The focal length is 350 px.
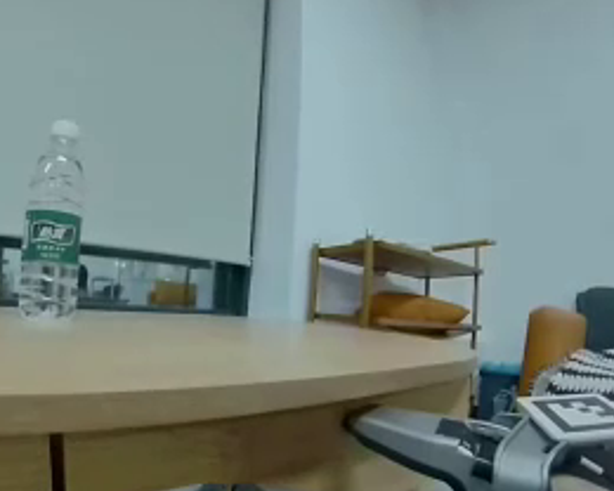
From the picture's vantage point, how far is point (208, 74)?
51.80 inches

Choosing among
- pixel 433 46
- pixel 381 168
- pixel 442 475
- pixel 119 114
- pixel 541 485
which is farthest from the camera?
pixel 433 46

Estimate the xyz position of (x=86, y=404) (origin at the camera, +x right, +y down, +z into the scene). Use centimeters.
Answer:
(-8.2, 5.8, 10.7)

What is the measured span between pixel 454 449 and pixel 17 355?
25.5cm

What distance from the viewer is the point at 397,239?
1620 mm

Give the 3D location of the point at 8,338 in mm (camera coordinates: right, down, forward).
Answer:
(-207, 59, 188)

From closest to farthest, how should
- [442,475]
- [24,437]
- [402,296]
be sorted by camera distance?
1. [24,437]
2. [442,475]
3. [402,296]

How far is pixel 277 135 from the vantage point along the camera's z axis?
138.4cm

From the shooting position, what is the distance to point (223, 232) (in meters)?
1.294

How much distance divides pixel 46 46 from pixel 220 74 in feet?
2.117

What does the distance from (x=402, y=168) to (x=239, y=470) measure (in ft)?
5.495

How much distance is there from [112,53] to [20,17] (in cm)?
33.2

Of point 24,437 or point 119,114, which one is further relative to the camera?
point 119,114

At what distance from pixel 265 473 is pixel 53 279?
30.0 cm

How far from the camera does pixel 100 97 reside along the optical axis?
1.028 meters

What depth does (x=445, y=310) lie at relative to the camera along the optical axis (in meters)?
1.296

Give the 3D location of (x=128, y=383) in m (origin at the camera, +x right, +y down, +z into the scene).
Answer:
(-0.074, 0.058, 0.130)

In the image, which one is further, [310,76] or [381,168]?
[381,168]

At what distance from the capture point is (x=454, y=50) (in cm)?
206.6

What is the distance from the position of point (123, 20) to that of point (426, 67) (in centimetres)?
158.3

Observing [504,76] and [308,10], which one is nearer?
[308,10]

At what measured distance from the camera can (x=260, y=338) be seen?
35.3cm

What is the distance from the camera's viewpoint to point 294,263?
4.025ft
